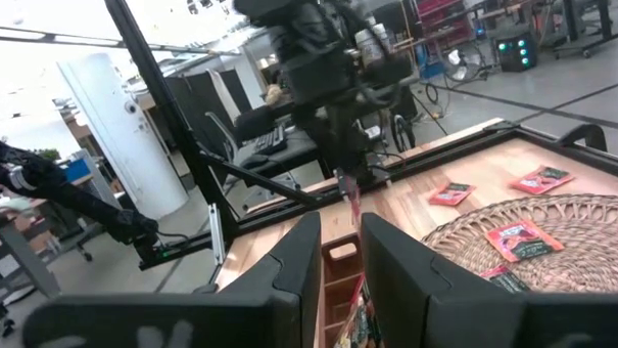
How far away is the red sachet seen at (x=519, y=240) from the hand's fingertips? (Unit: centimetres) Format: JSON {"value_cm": 44.5}
